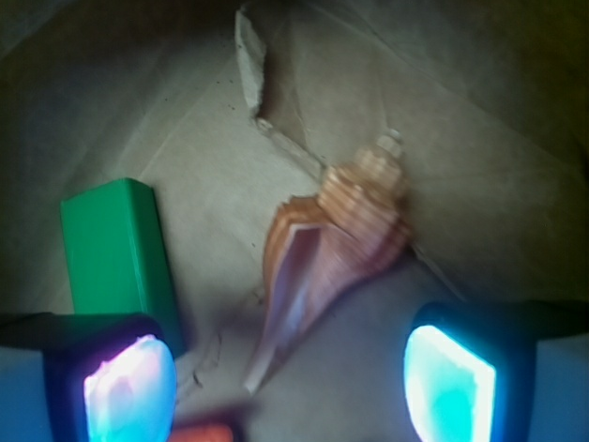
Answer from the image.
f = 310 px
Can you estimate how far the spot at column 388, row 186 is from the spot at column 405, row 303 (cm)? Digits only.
4.3
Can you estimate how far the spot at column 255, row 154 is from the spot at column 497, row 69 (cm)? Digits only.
8.5
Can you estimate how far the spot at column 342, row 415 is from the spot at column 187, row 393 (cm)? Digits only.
5.2
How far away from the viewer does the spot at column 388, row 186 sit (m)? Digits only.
0.075
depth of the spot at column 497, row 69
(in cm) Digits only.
9.9
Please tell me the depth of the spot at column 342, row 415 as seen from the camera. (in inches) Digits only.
3.8
